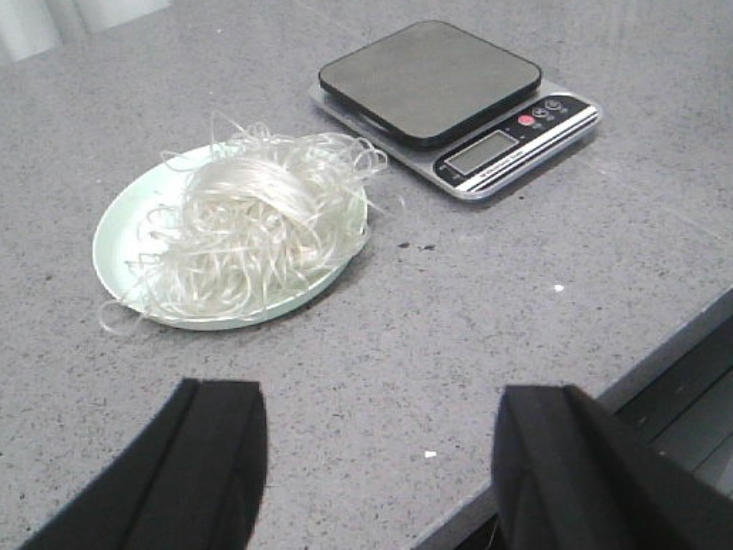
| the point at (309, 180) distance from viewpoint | 42.2 centimetres. |
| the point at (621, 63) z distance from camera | 60.3 centimetres. |
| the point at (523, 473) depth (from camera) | 9.6 centimetres. |
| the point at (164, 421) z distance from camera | 9.9 centimetres. |
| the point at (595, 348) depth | 39.4 centimetres. |
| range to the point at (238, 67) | 66.6 centimetres. |
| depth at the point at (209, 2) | 77.8 centimetres. |
